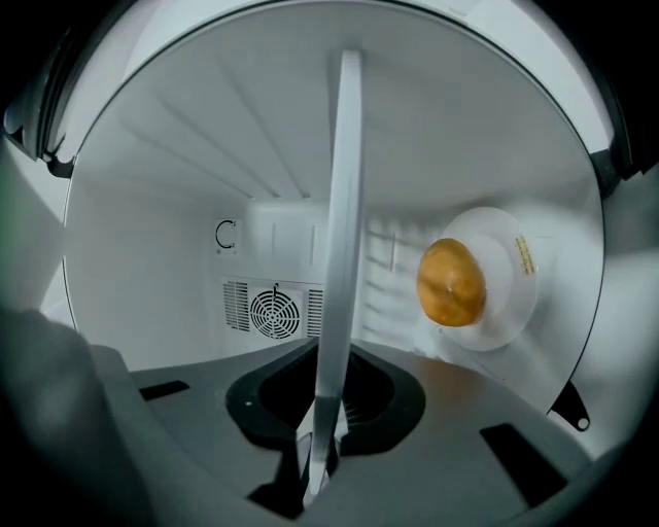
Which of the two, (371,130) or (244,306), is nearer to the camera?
(371,130)

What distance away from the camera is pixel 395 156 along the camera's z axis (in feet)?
0.34

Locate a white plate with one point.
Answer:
(515, 277)

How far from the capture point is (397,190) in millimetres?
148

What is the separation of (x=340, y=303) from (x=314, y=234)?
0.551 feet

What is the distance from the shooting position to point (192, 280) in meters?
0.20

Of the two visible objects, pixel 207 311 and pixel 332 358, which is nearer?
pixel 332 358

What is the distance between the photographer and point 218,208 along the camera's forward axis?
0.705 ft

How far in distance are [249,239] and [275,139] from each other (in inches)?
6.86

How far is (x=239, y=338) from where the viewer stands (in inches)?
9.48

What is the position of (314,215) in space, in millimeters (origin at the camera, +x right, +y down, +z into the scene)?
(-22, -68, 219)

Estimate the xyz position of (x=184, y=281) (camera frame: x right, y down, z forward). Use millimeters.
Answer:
(-220, 29, 184)

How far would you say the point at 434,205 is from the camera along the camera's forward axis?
0.16 m

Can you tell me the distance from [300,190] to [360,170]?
0.12m

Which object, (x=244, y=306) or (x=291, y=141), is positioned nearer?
(x=291, y=141)

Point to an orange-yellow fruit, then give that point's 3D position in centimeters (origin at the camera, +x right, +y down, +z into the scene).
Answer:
[451, 282], at (10.9, 1.8, 11.8)

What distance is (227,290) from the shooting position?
9.19 inches

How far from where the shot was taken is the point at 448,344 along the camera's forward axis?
15.3 cm

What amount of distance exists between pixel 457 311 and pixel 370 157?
155 millimetres
